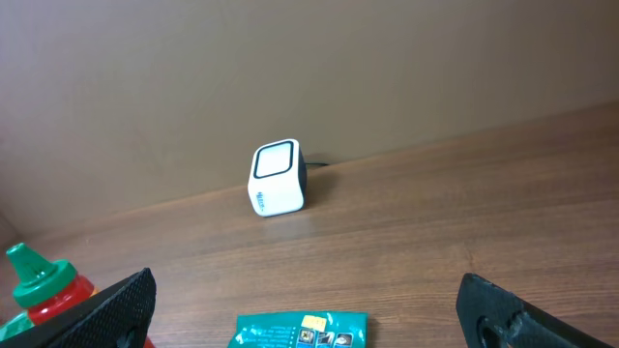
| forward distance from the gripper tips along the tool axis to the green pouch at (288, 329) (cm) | 12.9 |
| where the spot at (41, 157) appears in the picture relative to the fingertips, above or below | above |
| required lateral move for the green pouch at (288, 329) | left |
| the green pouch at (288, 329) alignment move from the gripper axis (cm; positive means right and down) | [-1.7, 17.7] |
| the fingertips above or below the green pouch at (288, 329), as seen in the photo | above |
